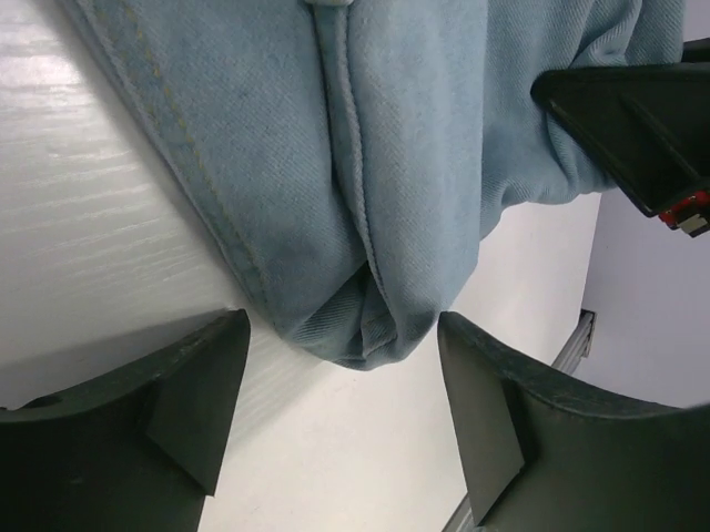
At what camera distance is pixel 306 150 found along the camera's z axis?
116 millimetres

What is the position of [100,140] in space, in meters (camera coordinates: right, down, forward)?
(-0.060, -0.030, 0.100)

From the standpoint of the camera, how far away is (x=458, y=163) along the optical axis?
0.458 feet

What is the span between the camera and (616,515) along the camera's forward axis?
54 mm

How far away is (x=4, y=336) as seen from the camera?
3.70 inches

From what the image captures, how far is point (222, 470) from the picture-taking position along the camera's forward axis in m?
0.154

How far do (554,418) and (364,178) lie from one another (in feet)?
0.258

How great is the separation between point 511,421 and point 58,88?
0.379ft

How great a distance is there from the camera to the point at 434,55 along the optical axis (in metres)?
0.115

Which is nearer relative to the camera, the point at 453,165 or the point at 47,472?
the point at 47,472

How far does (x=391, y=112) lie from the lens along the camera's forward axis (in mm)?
111

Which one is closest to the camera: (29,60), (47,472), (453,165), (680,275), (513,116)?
(47,472)

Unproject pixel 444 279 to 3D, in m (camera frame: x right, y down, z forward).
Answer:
(0.030, 0.004, 0.147)

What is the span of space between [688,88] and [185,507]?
0.725ft

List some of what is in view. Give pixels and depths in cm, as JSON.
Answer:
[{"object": "denim", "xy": [366, 321], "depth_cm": 15.8}]

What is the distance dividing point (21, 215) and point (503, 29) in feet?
0.567

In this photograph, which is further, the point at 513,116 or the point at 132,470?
the point at 513,116

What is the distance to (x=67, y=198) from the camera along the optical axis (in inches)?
3.84
